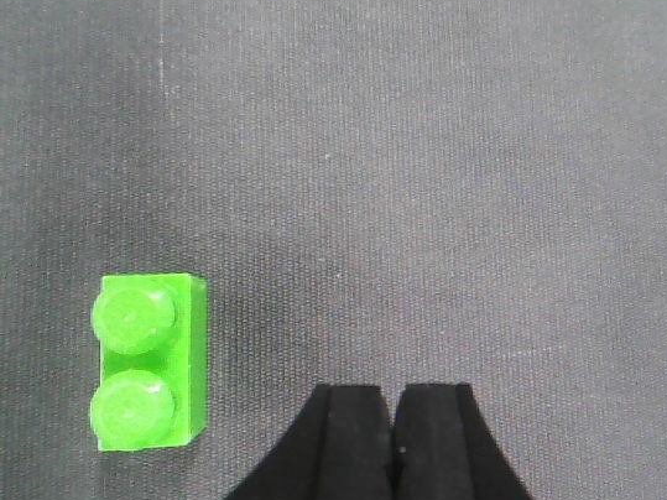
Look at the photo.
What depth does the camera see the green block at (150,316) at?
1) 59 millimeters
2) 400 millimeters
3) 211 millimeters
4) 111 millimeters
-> 3
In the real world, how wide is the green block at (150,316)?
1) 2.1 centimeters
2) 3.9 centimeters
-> 2
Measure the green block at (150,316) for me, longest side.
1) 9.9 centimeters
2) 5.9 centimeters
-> 2
